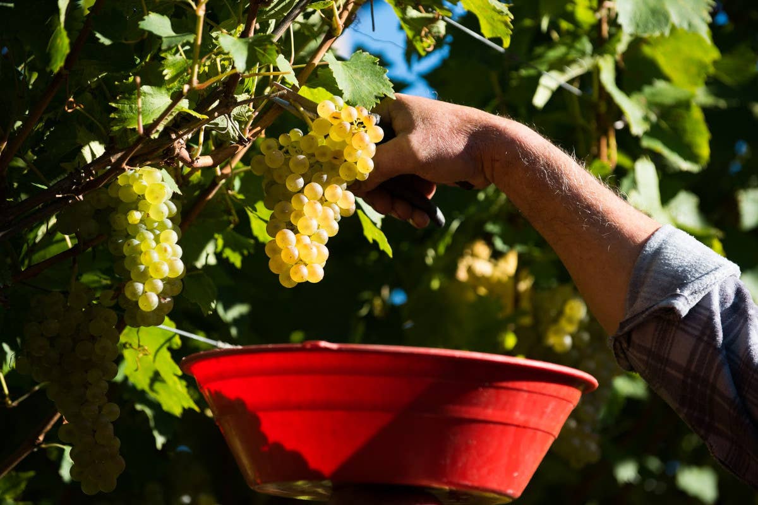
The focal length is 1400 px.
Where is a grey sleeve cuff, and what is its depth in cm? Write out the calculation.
Position in the image: (669, 281)
Edge pixels: (610, 344), (702, 245)
Apparent size = sqrt((702 - 610)^2 + (344 - 245)^2) = 135 px
True size ≈ 12.1 cm
Depth = focal length * true size / apparent size = 1400 * 12.1 / 135 = 125.5 cm
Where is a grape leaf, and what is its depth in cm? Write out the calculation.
Position in the image: (155, 368)
Edge pixels: (130, 327), (181, 413)
Apparent size = sqrt((181 - 130)^2 + (413 - 327)^2) = 100 px
True size ≈ 10.0 cm
Depth = focal length * true size / apparent size = 1400 * 10.0 / 100 = 140.0 cm
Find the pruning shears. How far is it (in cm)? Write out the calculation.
Position in the image: (387, 185)
Edge pixels: (275, 83), (443, 219)
Apparent size = sqrt((443 - 275)^2 + (219 - 83)^2) = 216 px
True size ≈ 19.9 cm
Depth = focal length * true size / apparent size = 1400 * 19.9 / 216 = 129.0 cm
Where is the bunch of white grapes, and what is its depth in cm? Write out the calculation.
Position in the image: (78, 379)
Edge pixels: (58, 292), (102, 490)
Apparent size = sqrt((102 - 58)^2 + (490 - 292)^2) = 203 px
True size ≈ 16.5 cm
Depth = focal length * true size / apparent size = 1400 * 16.5 / 203 = 113.8 cm
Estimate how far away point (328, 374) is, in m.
0.994
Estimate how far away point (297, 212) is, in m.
1.117
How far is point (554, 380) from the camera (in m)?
1.038
